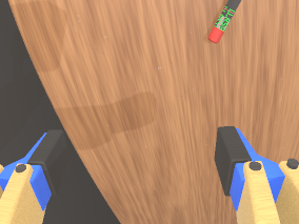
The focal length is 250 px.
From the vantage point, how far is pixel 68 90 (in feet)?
0.581

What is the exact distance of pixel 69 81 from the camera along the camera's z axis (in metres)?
0.173

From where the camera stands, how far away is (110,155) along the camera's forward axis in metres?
0.219

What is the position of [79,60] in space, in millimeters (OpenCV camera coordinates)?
(-48, -35, 165)

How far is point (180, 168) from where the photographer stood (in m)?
0.240

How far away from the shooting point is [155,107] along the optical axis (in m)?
0.194

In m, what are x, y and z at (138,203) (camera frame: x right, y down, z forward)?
(-0.013, 0.103, 0.267)

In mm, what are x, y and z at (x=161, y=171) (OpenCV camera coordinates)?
(12, 58, 238)

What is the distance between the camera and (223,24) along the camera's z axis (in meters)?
0.152

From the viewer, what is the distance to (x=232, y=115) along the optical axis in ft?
0.679

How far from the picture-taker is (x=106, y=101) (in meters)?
0.186

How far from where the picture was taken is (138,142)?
0.213 meters
